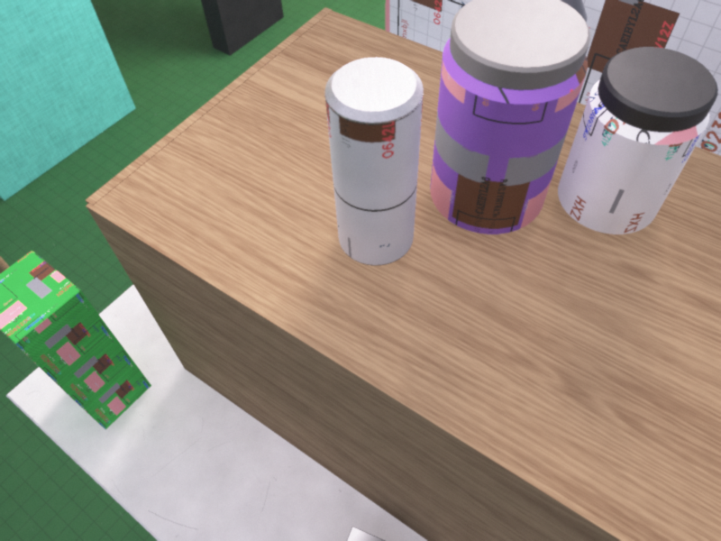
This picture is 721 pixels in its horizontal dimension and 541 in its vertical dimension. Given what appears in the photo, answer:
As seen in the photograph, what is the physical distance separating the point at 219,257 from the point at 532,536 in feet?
0.920

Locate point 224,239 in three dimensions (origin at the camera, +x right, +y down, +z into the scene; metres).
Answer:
(-0.098, -0.022, 0.434)

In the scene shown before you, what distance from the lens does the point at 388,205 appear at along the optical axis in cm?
36.2

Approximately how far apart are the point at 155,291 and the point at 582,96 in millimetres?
629

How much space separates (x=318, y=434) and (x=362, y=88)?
0.323 m

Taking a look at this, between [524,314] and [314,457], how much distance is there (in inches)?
12.23

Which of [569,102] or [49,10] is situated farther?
[49,10]

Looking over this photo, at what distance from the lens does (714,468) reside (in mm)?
330

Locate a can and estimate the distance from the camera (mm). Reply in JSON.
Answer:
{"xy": [375, 156], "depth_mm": 328}

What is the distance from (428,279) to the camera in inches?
16.06

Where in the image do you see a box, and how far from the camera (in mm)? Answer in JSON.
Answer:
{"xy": [68, 339], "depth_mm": 532}

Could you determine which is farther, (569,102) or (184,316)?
(184,316)

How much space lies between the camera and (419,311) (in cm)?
39.4

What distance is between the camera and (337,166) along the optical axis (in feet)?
1.148

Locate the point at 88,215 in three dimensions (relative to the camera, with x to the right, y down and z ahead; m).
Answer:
(-0.859, -0.175, 1.897)

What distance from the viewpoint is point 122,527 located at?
1352 mm

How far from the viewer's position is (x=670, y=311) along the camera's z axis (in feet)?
1.273

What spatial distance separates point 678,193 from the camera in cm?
44.6

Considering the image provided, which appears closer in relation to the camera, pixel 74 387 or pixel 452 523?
pixel 452 523
